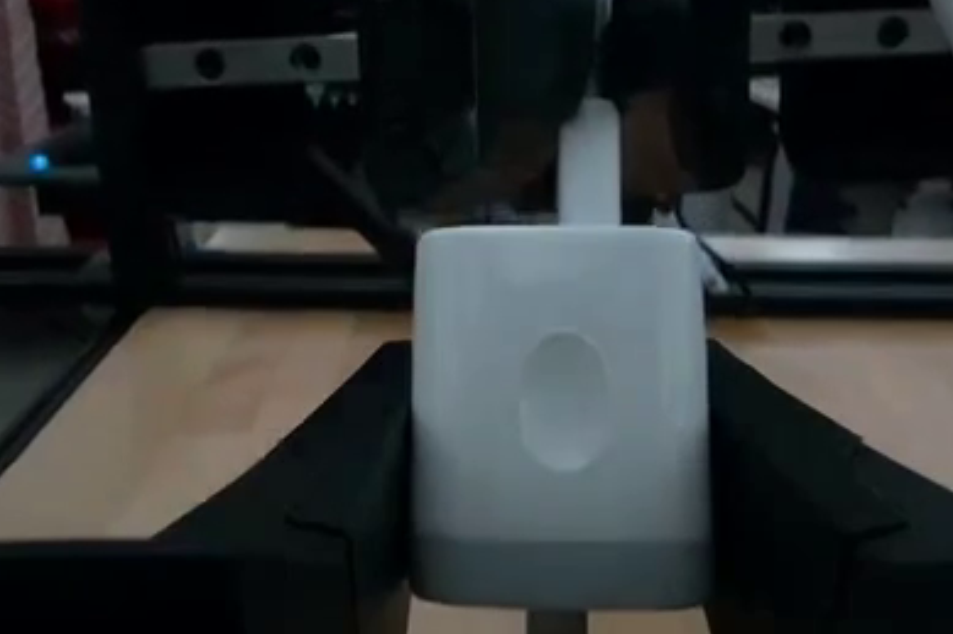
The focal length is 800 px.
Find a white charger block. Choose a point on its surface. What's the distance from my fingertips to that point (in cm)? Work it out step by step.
Where the fingertips would meet: pixel (542, 374), depth ~ 10.9 cm
White charger block: pixel (562, 429), depth ~ 8.3 cm
Ahead = object depth - fingertip depth = 8.3 - 10.9 = -2.6 cm
Right of the fingertips ~ 0.0 cm
Down from the fingertips ~ 0.1 cm
Straight-line distance = sqrt(ahead**2 + right**2 + down**2) = sqrt((-2.6)**2 + 0.0**2 + 0.1**2) = 2.6 cm
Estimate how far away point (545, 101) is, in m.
0.103
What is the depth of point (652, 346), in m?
0.083
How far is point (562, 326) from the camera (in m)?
0.084
